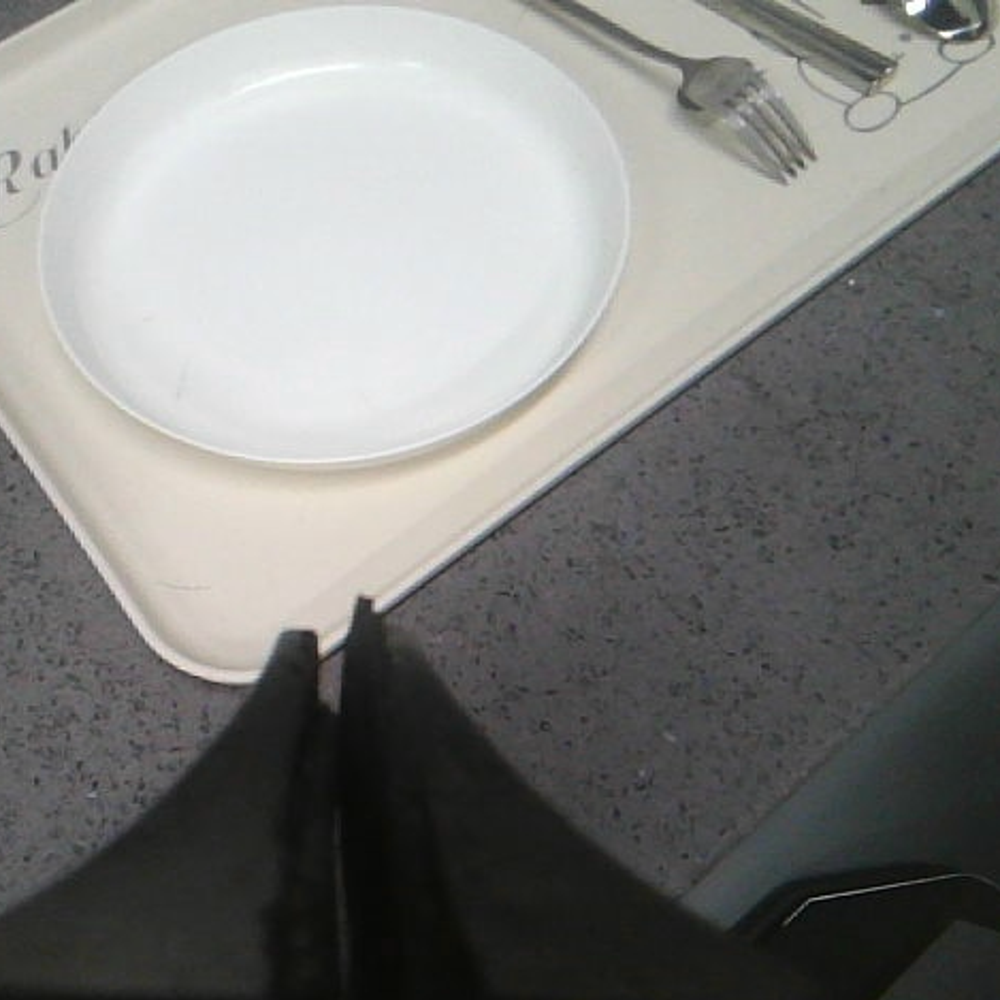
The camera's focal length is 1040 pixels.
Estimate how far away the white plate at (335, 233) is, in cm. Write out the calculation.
Actual span ≈ 18.1 cm
Edge pixels: (42, 258), (627, 213)
Apparent span = √((627 − 42)² + (258 − 213)²) = 587 px
Distance = focal length × actual span / apparent span = 1040 × 18.1 / 587 = 32.1 cm
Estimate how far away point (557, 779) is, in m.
0.25
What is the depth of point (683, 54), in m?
0.37
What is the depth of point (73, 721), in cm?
27.4
